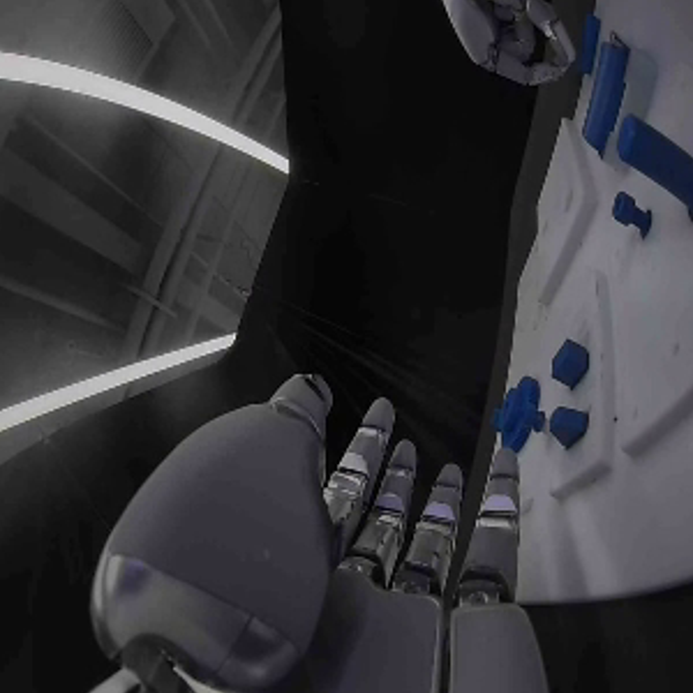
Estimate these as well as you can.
Input: Tell me the distance between the camera and the spot at pixel (75, 303). [cm] A rough figure will do.
Output: about 167 cm
Input: I want to know how far the spot at pixel (49, 137) is from the camera. [cm] A rough figure will do.
Output: about 120 cm
Input: what depth is the spot at pixel (3, 294) at
[cm] A rough figure will do.
Output: about 117 cm
